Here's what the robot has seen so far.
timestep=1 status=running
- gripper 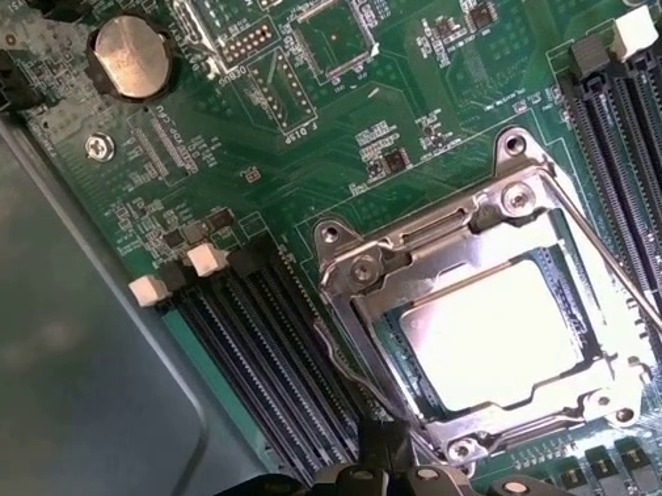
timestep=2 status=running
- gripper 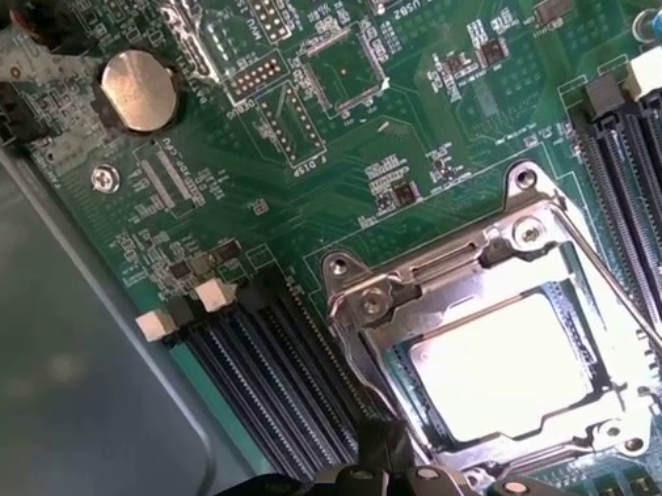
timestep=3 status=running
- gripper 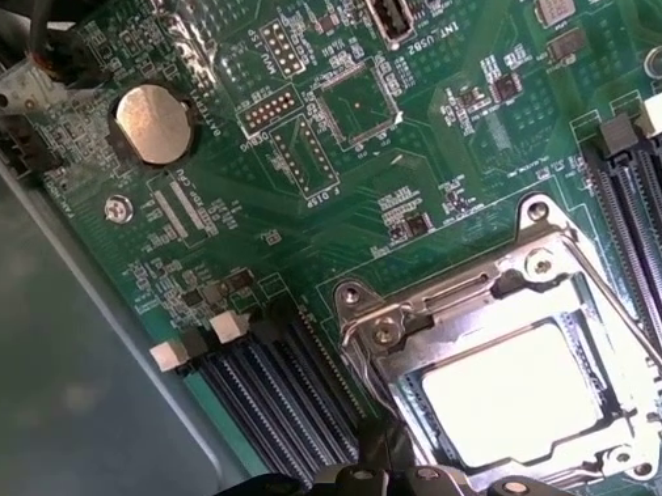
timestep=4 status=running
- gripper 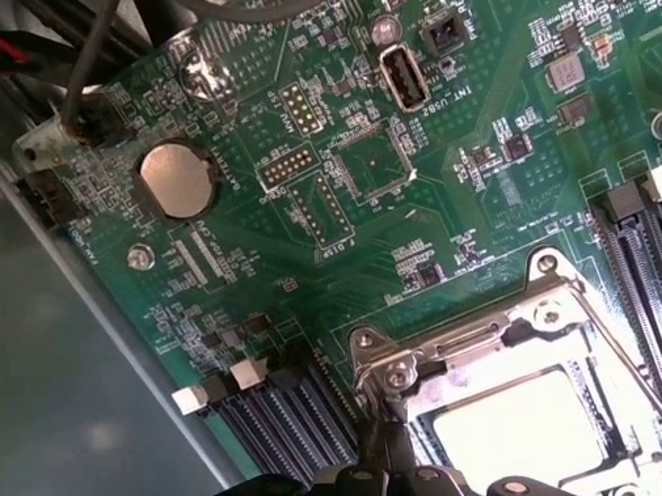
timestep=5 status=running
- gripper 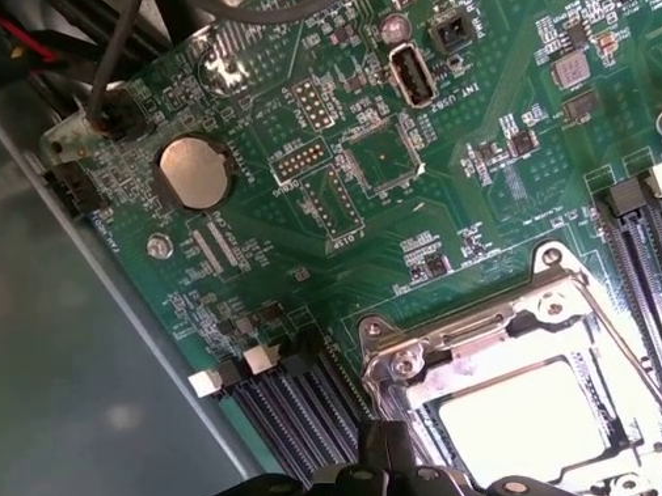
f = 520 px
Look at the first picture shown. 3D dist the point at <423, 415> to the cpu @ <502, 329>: 40 mm.
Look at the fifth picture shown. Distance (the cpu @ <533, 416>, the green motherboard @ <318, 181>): 96 mm.
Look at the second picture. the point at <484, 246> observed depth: 137 mm.
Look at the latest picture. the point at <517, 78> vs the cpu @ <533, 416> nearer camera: The point at <517, 78>.
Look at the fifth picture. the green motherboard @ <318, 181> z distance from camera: 147 mm.
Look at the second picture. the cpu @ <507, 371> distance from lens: 146 mm.
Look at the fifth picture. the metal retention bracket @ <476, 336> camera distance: 148 mm.
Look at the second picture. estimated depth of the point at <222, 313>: 141 mm.
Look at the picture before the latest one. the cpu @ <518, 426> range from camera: 149 mm.
